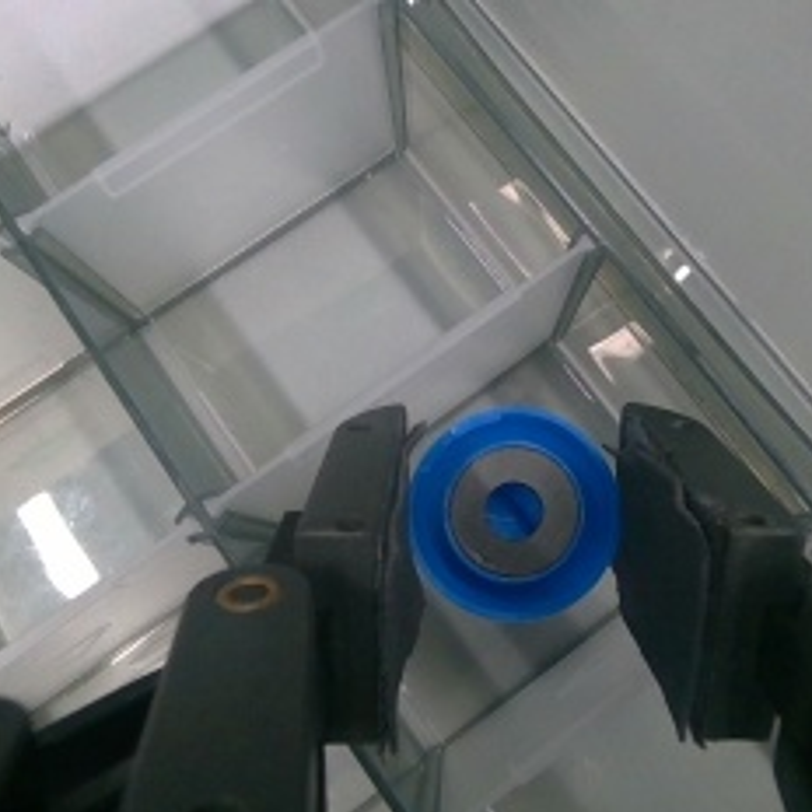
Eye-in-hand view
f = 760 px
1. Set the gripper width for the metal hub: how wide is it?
14 mm
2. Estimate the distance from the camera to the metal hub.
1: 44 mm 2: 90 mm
2
